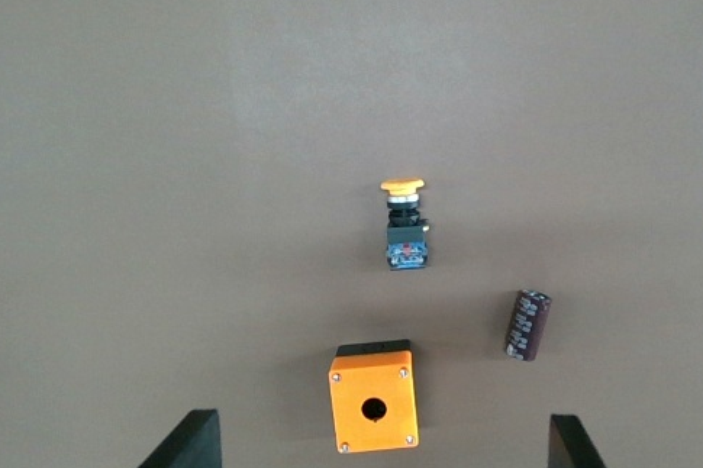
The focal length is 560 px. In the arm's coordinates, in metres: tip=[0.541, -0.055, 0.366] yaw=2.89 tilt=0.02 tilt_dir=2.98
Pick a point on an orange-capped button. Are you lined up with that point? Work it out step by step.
Orange-capped button: at (405, 231)
Going straight down, the gripper lands at: (403, 247)
Offset right in the picture ≈ 0.003 m
Offset up in the picture ≈ 0.014 m
Picture right, in the arm's axes = (cos(yaw), sin(yaw)) = (cos(2.89), sin(2.89)) = (-0.969, 0.249)
Picture up, in the arm's axes = (-sin(yaw), cos(yaw)) = (-0.249, -0.969)
Move = offset right * picture right + offset up * picture up = 0.003 * (-0.969, 0.249) + 0.014 * (-0.249, -0.969) = (-0.006, -0.013) m
Goal = tip + move = (0.541, -0.055) + (-0.006, -0.013) = (0.535, -0.068) m
Distance to move = sqrt((-0.006)^2 + (-0.013)^2) = 0.014 m
Lined up (within 0.02 m)? 0.014 < 0.02, so yes
